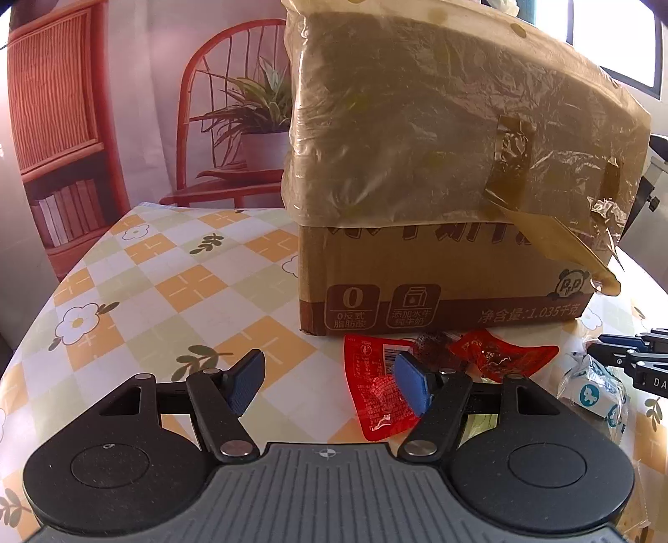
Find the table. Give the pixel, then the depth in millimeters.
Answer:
[175, 288], 273 millimeters

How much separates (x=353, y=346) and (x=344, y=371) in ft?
0.064

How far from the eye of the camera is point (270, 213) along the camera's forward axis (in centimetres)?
41.1

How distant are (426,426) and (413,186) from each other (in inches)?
5.04

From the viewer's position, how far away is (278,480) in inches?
2.03

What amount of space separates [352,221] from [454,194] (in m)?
0.060

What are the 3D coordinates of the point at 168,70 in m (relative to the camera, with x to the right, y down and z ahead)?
(-0.280, -0.374, 0.404)

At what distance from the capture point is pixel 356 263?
0.627 feet

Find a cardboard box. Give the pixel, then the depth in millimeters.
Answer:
(443, 176), 156 millimeters

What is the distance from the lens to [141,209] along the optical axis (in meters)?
0.430

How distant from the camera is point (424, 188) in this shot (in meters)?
0.160

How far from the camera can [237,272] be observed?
0.298 meters

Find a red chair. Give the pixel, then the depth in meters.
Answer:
[182, 139], 0.500 meters

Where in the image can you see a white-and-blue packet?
(597, 393)

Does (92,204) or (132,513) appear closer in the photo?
(132,513)

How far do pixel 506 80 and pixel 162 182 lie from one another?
1.919 ft

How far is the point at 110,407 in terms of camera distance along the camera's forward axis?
69mm

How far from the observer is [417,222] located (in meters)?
0.171

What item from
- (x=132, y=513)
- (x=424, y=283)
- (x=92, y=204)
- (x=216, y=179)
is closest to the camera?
(x=132, y=513)

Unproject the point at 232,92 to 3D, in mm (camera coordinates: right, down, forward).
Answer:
(-181, -360, 497)

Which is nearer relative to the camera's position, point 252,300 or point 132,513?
point 132,513
